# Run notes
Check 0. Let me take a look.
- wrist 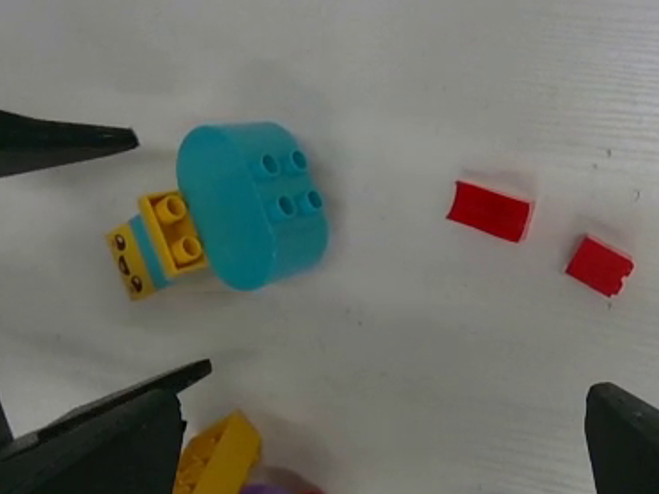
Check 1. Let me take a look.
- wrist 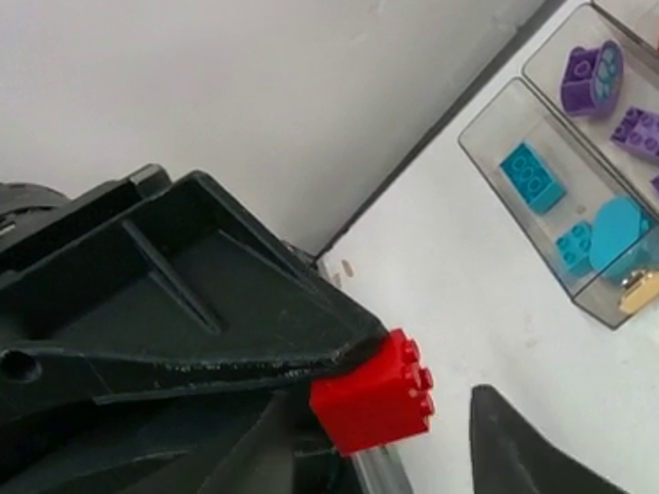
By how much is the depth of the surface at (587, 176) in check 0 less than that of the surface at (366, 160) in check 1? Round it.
60 centimeters
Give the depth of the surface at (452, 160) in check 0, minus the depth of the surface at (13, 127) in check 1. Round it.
-43 centimeters
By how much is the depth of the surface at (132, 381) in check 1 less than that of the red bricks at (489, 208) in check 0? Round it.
11 centimeters
